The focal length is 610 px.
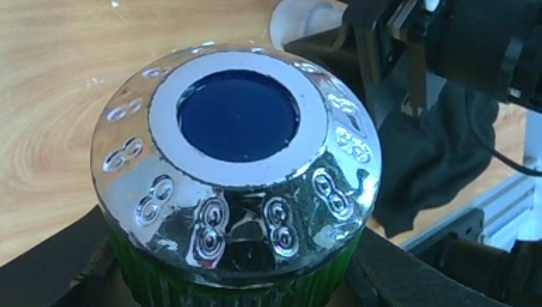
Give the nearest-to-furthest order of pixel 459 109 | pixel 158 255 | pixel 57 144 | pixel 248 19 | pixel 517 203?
pixel 158 255 < pixel 57 144 < pixel 248 19 < pixel 459 109 < pixel 517 203

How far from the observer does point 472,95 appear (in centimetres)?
56.9

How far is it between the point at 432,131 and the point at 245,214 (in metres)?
0.511

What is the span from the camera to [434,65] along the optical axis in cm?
30.8

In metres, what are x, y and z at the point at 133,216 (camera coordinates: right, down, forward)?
(-0.016, 0.007, 0.068)

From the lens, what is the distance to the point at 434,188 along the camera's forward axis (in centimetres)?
56.8

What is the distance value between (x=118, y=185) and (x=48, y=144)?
0.234m

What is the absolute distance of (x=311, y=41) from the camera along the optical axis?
0.362 m

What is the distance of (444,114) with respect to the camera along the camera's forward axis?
56.3 centimetres

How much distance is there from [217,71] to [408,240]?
0.560 metres

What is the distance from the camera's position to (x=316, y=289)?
0.260 feet

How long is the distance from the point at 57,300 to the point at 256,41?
32.9 cm

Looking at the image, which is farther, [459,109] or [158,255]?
[459,109]

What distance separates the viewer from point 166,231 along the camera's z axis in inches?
2.63

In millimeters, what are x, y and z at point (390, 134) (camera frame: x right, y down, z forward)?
(98, -17, 512)

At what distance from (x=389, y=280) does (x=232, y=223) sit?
28mm

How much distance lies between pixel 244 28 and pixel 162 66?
0.304 meters

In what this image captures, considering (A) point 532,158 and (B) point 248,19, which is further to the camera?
(A) point 532,158

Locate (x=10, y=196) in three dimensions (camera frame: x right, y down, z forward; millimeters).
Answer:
(-122, 20, 277)

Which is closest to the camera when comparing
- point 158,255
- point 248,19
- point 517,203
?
point 158,255

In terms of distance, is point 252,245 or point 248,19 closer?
point 252,245

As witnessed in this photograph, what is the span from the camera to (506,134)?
0.772 m

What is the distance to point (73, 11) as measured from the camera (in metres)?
0.283
